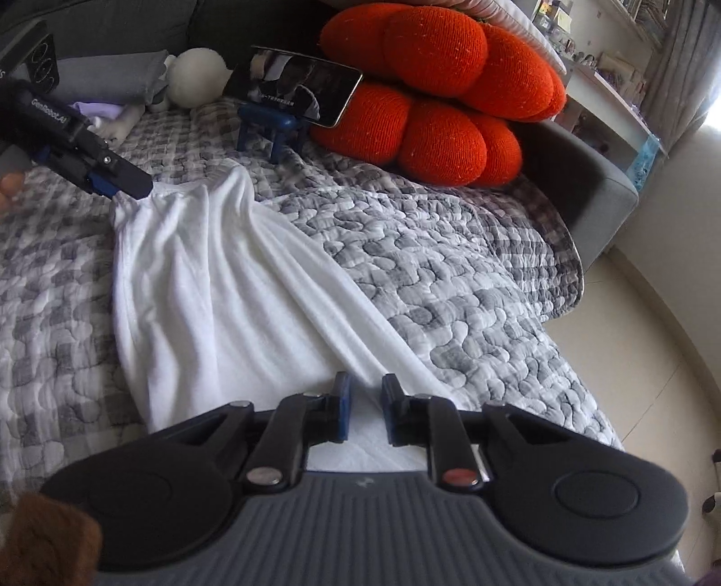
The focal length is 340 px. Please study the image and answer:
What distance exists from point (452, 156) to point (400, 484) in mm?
369

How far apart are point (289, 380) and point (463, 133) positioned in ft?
1.135

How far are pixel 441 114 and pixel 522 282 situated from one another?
230 millimetres

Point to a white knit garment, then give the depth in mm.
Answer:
(216, 289), 171 mm

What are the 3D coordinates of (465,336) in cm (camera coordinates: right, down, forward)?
(6.9, 2.4, 21.4)

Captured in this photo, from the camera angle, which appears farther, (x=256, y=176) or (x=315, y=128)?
(x=315, y=128)

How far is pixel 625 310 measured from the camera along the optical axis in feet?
3.893

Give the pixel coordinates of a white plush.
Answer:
(198, 77)

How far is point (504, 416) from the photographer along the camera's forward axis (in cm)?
7.9

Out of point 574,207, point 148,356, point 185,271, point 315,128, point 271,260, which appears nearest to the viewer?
point 148,356

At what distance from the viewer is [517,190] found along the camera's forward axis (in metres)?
0.463

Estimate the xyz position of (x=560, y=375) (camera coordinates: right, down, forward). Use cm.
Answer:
(15.4, 5.9, 22.2)

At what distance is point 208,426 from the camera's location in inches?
2.90

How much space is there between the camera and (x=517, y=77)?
290mm

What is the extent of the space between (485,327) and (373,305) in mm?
89

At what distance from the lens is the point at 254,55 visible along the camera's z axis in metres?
0.312

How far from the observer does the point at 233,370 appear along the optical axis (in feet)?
0.445

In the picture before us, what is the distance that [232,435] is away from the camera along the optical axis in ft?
0.226

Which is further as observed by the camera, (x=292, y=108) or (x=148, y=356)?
(x=292, y=108)

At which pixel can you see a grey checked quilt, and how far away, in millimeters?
[451, 271], 246 millimeters
